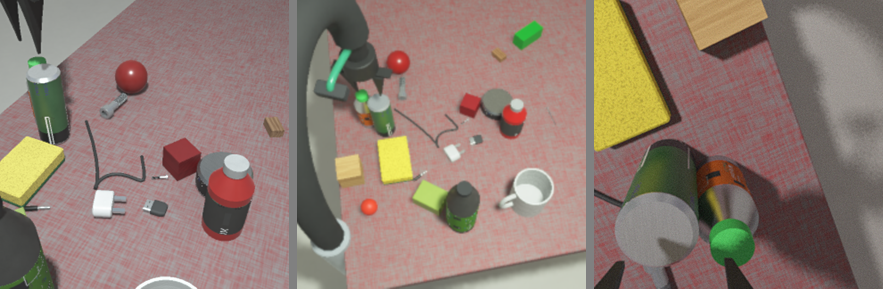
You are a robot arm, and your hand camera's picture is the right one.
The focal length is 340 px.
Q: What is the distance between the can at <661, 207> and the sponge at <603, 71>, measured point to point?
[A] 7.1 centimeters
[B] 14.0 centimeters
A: [B]
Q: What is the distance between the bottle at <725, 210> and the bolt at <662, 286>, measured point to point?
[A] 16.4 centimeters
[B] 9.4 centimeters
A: [A]
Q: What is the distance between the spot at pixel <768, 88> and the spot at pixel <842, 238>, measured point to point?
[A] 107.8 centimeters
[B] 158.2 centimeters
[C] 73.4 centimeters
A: [A]
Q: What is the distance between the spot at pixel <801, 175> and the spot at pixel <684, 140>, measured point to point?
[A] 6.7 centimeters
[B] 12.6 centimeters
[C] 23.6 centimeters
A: [B]
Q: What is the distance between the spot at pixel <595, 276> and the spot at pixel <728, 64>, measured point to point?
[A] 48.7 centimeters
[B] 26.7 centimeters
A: [B]
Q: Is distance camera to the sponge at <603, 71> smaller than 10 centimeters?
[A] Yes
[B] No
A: [B]
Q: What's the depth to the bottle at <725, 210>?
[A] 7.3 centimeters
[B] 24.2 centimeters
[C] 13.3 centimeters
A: [B]
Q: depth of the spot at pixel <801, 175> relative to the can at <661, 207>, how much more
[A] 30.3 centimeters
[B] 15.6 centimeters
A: [B]
